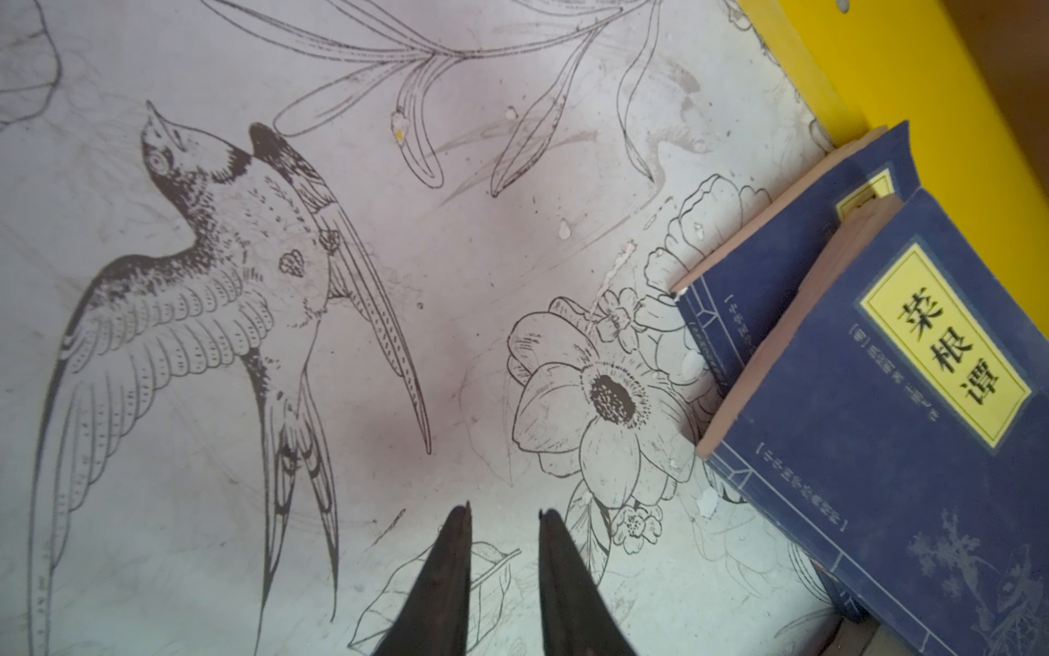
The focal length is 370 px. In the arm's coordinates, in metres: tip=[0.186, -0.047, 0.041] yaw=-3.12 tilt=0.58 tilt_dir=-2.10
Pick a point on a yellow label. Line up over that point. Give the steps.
Yellow label: pixel (912, 304)
Where the gripper would land: (465, 478)
Error right in the image ≈ 0.176 m
Error up in the image ≈ 0.057 m
Image right, in the arm's axes = (cos(yaw), sin(yaw)) = (cos(-3.12), sin(-3.12)) = (-1.000, -0.022)
Image up, in the arm's axes = (-sin(yaw), cos(yaw)) = (0.022, -1.000)
Move = error right × image right + error up × image up = 0.176 × (-1.000, -0.022) + 0.057 × (0.022, -1.000) = (-0.175, -0.061) m
New position = tip + move = (0.186, -0.047) + (-0.175, -0.061) = (0.011, -0.108) m
Distance to move = √((-0.175)² + (-0.061)²) = 0.185 m
Already lined up (within 0.02 m)? 0.185 ≥ 0.02, so no
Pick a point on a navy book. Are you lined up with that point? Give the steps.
Navy book: pixel (879, 429)
Where the gripper would land: (465, 478)
Error right in the image ≈ 0.164 m
Error up in the image ≈ 0.010 m
Image right, in the arm's axes = (cos(yaw), sin(yaw)) = (cos(-3.12), sin(-3.12)) = (-1.000, -0.022)
Image up, in the arm's axes = (-sin(yaw), cos(yaw)) = (0.022, -1.000)
Move = error right × image right + error up × image up = 0.164 × (-1.000, -0.022) + 0.010 × (0.022, -1.000) = (-0.164, -0.014) m
New position = tip + move = (0.186, -0.047) + (-0.164, -0.014) = (0.022, -0.061) m
Distance to move = √((-0.164)² + (-0.014)²) = 0.165 m
Lined up (within 0.02 m)? 0.165 ≥ 0.02, so no
